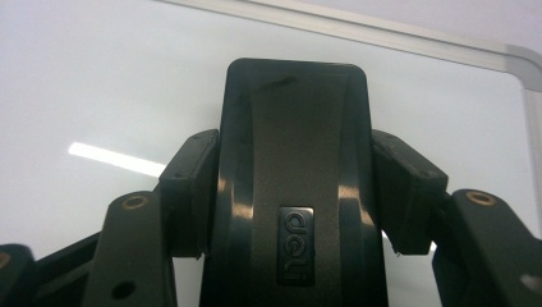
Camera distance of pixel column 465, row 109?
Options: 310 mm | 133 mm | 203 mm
133 mm
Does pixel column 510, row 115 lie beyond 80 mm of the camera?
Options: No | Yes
Yes
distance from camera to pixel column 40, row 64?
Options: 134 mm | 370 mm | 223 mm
134 mm
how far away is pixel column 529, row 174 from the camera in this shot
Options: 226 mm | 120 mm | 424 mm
120 mm
